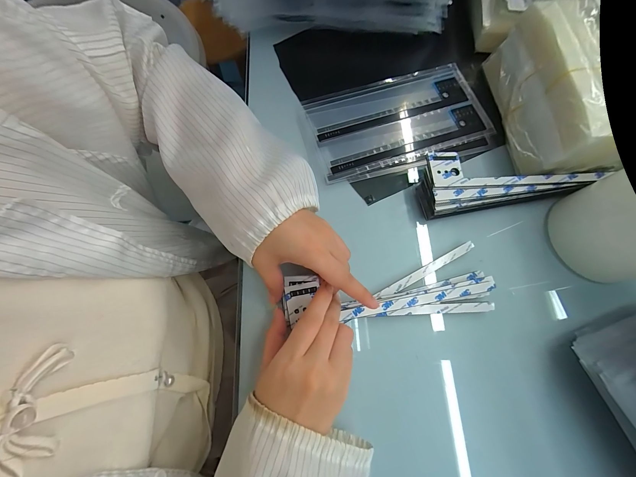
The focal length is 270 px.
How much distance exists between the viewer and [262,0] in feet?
1.136

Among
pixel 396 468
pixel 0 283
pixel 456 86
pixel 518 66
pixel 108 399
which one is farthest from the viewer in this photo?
pixel 396 468

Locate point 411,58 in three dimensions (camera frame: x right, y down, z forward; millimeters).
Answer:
(150, -289, 429)

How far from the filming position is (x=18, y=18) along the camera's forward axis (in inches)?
7.10

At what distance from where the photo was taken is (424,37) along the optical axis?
39.8cm

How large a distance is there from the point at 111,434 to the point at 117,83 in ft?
0.960

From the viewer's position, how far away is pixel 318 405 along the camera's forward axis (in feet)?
0.689

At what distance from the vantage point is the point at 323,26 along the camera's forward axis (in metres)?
0.382

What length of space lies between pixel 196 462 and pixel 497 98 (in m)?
0.593

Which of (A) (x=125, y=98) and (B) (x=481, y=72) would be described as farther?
(B) (x=481, y=72)

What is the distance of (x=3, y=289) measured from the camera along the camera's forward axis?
15.9cm

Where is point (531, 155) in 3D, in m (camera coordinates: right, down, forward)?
(0.256, -0.100, 0.320)

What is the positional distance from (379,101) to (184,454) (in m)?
0.495

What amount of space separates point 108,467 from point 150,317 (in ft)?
0.365

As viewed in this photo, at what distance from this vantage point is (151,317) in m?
0.258

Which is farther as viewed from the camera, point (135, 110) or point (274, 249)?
point (135, 110)

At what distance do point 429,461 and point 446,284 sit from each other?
1.137 feet

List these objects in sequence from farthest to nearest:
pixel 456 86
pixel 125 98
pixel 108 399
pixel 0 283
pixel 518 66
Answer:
pixel 456 86 → pixel 518 66 → pixel 125 98 → pixel 108 399 → pixel 0 283

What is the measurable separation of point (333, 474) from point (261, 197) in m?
0.226

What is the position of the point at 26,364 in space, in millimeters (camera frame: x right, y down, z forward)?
(-183, 79, 167)

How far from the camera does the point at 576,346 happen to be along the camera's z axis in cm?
26.3

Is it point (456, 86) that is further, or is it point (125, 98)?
point (456, 86)

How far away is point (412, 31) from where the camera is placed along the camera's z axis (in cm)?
38.2
